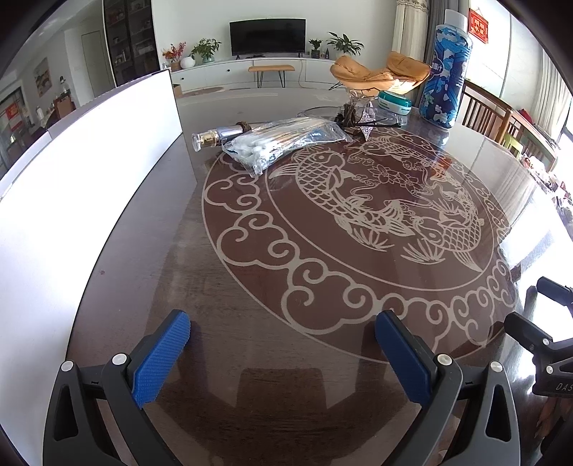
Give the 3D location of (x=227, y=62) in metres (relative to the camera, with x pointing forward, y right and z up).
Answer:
(1.839, -0.624, 2.174)

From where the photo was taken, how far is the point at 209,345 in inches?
4.19

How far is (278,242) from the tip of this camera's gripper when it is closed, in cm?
4.2

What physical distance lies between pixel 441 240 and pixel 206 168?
225 mm

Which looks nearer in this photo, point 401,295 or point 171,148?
point 401,295

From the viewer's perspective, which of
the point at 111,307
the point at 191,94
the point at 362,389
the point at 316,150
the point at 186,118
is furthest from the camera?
the point at 191,94

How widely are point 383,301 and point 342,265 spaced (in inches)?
1.35

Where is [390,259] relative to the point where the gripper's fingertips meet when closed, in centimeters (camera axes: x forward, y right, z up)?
(0.7, 7.5, 2.8)

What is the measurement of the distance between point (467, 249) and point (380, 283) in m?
0.104

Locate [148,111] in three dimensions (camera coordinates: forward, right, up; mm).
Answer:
(173, -144, 150)

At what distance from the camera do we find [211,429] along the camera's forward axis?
0.079m

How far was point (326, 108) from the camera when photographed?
1.021 ft

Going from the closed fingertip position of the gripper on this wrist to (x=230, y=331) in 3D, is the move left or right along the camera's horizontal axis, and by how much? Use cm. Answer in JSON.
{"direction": "left", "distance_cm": 2.7}

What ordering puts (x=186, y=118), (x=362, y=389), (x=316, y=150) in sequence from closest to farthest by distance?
(x=362, y=389) < (x=316, y=150) < (x=186, y=118)

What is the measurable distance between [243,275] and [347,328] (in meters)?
0.068

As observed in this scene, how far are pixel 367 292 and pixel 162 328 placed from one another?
113mm

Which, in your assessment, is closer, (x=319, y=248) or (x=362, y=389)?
(x=362, y=389)

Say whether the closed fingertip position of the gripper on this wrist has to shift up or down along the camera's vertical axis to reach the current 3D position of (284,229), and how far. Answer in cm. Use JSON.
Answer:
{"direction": "up", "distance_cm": 4.8}

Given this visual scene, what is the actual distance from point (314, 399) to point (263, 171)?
7.15 inches

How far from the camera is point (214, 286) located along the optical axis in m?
0.127

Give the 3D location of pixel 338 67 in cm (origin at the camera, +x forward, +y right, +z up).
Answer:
(136.1, 49.3, 155.2)

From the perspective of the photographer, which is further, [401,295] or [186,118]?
[186,118]

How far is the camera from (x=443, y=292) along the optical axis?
120 millimetres

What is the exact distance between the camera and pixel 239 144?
17.9 cm

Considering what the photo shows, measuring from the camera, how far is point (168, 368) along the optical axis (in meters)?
0.080

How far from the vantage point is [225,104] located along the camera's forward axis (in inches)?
13.03

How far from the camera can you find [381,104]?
33.6 centimetres
